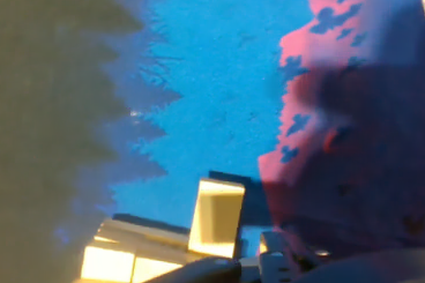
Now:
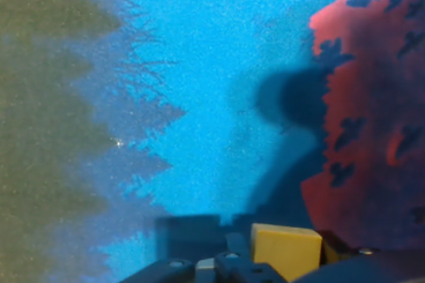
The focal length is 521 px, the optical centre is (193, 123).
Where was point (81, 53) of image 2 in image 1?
[112, 45]
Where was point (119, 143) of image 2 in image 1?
[131, 113]
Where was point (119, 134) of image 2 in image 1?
[132, 107]
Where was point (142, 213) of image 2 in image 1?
[142, 165]
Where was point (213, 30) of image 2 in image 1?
[209, 39]
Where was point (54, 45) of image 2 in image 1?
[93, 37]
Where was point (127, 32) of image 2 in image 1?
[147, 34]
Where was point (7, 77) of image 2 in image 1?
[57, 57]
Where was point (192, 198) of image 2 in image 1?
[179, 158]
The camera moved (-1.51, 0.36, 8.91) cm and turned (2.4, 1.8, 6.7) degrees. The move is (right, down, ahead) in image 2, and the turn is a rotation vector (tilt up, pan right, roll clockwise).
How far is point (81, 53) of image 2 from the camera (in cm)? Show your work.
In image 1: (112, 45)
Lens distortion: small
With the camera's turn undone = (112, 45) rotated by (-2.4, -1.8, -6.7) degrees = (88, 78)
Shift in y = 78 - 53 = 25 px
Pixels from centre = 78 - 123 = -45 px
Depth = (focal length · move down - pixels from centre · move ahead) / shift = (521 · 0.36 - (-45) · 8.91) / 25 = (187.56 - (-400.95)) / 25 = 588.51 / 25 = 23.5 cm
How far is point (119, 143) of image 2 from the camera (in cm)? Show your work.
In image 1: (131, 113)
Lens distortion: small
With the camera's turn undone = (131, 113) rotated by (-2.4, -1.8, -6.7) degrees = (115, 143)
Shift in x = 115 - 119 = -4 px, too small to triangulate
Estimated depth ≈ 23.7 cm
